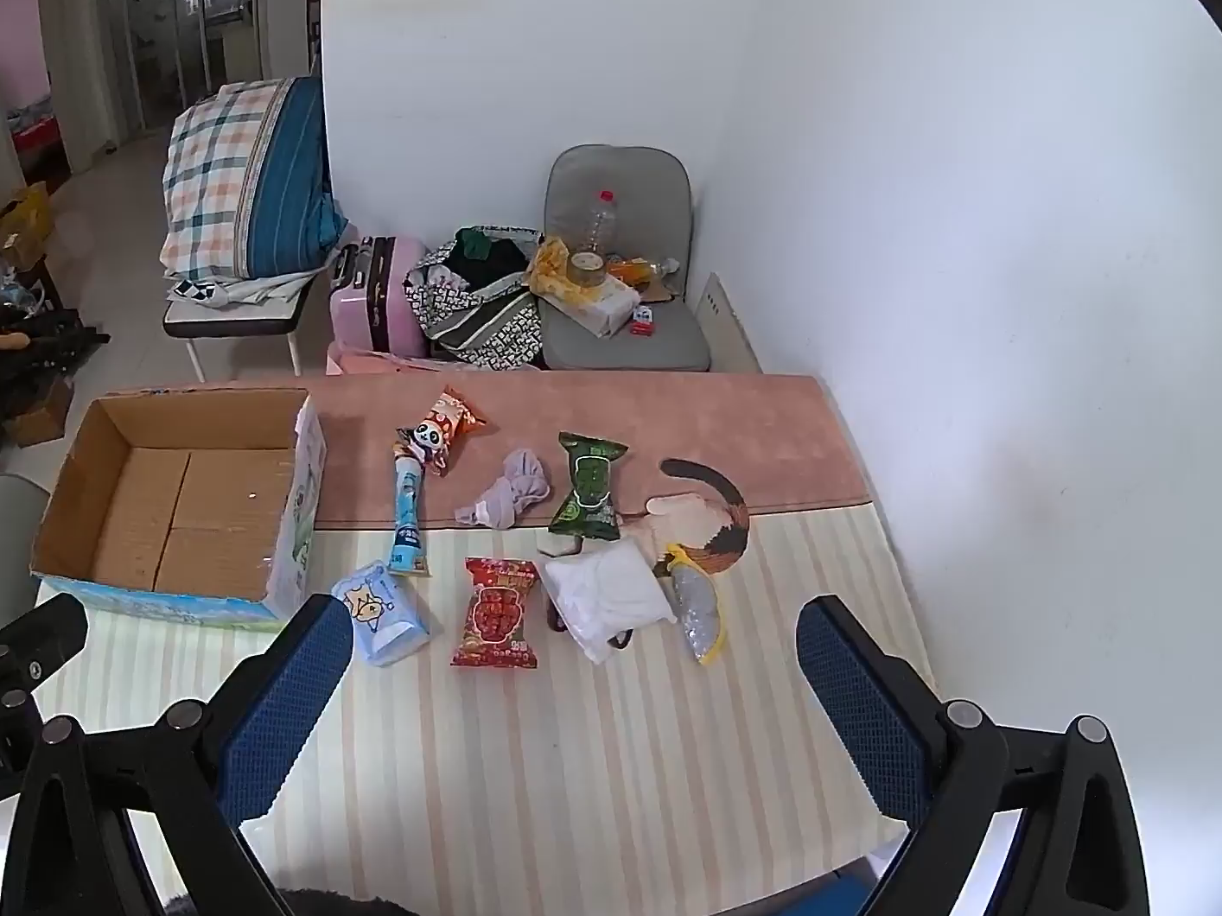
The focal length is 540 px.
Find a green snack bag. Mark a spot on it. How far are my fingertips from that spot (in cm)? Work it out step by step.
Where the fingertips would meet: at (577, 592), depth ≈ 12.9 cm
Green snack bag: at (585, 516), depth ≈ 57.1 cm
Ahead = object depth - fingertip depth = 57.1 - 12.9 = 44.2 cm
Right of the fingertips ≈ 1.3 cm
Down from the fingertips ≈ 4.0 cm
Straight-line distance = √(ahead² + right² + down²) = √(44.2² + 1.3² + 4.0²) = 44.4 cm
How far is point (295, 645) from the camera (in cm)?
8.6
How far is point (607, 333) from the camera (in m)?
1.176
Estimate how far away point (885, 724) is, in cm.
7.1
